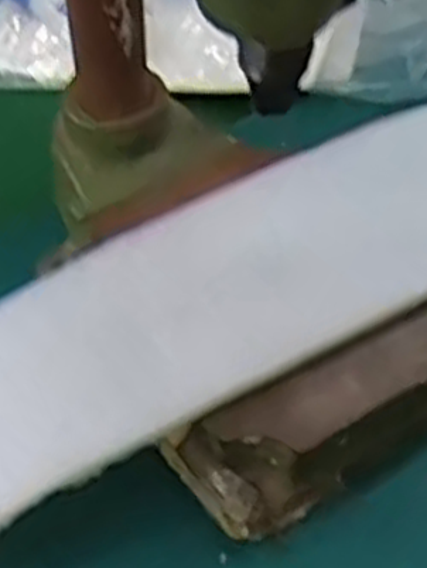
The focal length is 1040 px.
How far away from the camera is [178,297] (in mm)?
386

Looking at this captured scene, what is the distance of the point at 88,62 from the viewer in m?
0.418

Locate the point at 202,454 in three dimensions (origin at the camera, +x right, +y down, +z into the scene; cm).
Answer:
(-0.4, 6.1, 36.6)

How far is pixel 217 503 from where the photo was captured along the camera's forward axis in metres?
0.361

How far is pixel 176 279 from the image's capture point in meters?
0.390

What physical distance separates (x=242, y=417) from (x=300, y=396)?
0.023 m

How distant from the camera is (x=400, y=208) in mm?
411

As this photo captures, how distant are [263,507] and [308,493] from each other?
1.8 cm

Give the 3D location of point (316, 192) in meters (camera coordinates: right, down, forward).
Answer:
(0.040, -0.034, 0.411)

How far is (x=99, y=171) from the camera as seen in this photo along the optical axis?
433 mm

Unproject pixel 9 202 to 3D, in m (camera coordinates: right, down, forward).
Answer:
(-0.138, -0.054, 0.711)

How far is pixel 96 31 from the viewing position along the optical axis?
405 mm

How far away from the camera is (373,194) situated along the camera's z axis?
411 mm

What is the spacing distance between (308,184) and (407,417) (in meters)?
0.100

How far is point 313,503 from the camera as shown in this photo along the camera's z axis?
0.367m
